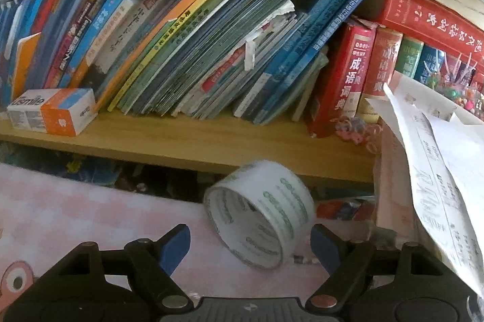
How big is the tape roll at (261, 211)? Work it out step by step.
Real size ≈ 7.3 cm
Edges: (233, 172), (292, 251)
Apparent size = √((292 − 233)² + (251 − 172)²) = 99 px
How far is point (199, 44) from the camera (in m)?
0.237
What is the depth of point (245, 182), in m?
0.174
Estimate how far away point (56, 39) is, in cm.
22.4
